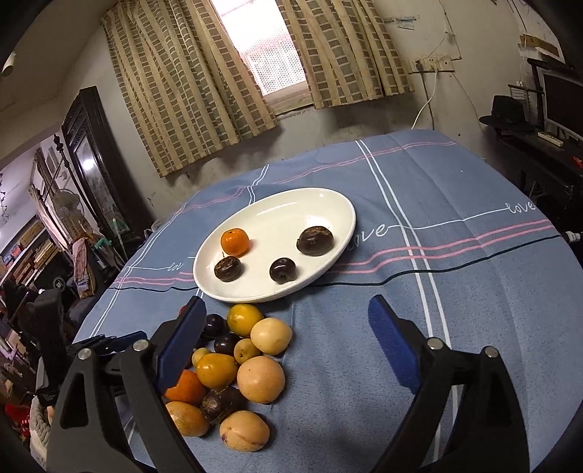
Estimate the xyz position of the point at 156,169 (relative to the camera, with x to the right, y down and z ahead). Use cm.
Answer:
(-87.5, -44.9, 124.7)

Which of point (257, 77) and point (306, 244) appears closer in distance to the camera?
point (306, 244)

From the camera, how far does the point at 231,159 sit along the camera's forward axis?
1228 millimetres

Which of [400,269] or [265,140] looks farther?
[265,140]

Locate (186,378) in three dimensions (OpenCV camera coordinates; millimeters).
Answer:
(-98, 135, 167)

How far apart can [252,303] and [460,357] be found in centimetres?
23.3

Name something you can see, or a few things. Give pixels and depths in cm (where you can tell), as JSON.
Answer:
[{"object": "mandarin", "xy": [235, 241], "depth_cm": 34.1}, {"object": "curtained window", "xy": [270, 55]}, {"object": "white oval plate", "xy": [292, 218], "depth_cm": 38.3}]

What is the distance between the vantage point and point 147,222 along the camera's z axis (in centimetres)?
152.9

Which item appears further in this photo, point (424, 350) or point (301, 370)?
point (301, 370)

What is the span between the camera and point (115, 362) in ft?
0.18

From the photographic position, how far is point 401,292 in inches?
7.46

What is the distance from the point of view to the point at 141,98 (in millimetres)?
968

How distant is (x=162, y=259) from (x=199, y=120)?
0.86 meters

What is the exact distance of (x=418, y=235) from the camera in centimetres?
22.5

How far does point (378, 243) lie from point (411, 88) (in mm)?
926

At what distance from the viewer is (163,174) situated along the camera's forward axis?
4.153ft

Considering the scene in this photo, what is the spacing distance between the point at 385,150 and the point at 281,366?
19.03 inches

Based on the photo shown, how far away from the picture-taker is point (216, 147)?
1068mm
